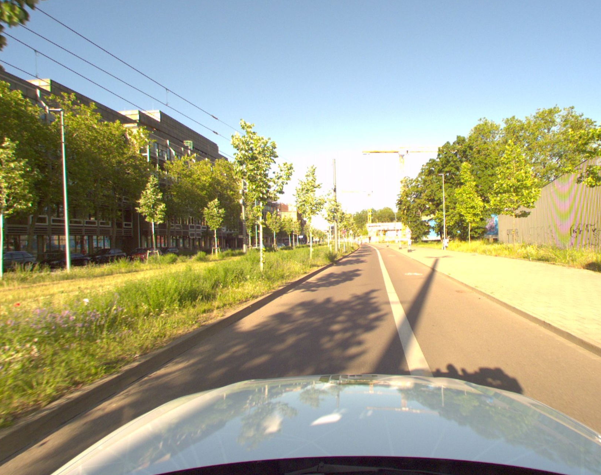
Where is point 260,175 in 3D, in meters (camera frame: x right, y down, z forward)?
(-1.35, -2.25, 13.28)

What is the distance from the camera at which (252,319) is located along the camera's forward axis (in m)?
7.17

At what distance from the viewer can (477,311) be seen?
7.14m

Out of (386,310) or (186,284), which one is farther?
(186,284)

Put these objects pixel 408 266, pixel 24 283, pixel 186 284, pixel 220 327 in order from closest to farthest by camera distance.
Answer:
pixel 220 327
pixel 186 284
pixel 24 283
pixel 408 266

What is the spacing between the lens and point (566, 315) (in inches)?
235

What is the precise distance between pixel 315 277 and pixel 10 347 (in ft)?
35.4

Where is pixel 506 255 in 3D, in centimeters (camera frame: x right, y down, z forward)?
(1323, 113, 2136)

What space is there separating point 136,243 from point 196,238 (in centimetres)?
1826

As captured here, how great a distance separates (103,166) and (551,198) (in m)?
51.7

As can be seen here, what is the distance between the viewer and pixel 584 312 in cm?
608

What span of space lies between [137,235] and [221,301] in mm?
48572

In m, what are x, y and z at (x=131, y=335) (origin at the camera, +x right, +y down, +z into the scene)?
(-2.41, 1.40, 5.53)

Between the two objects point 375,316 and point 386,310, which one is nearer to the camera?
point 375,316

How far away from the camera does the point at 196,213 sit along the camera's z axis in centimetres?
5977

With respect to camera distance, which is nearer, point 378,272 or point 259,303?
point 259,303

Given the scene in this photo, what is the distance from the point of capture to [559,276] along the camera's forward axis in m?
10.9

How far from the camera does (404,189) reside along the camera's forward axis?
2939 inches

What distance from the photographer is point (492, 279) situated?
11410 millimetres

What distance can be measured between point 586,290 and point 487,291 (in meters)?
2.30

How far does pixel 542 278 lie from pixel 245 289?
30.4 ft

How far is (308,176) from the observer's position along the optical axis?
23.2 meters

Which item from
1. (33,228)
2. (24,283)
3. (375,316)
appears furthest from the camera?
(33,228)
